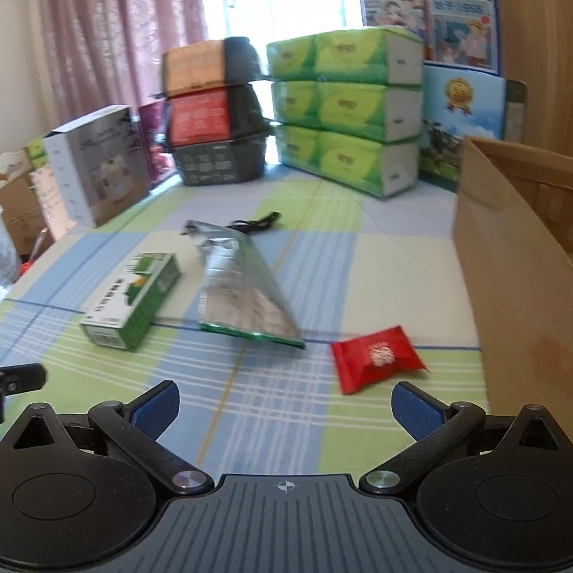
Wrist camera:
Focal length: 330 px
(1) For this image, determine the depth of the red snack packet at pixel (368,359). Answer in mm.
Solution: 228 mm.
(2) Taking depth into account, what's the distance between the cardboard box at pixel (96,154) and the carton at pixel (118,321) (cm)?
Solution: Around 35 cm.
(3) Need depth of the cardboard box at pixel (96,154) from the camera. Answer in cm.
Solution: About 44 cm from the camera.
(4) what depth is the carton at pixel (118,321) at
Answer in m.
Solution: The depth is 0.26 m.
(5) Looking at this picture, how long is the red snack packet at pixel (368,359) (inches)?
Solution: Around 2 in long.
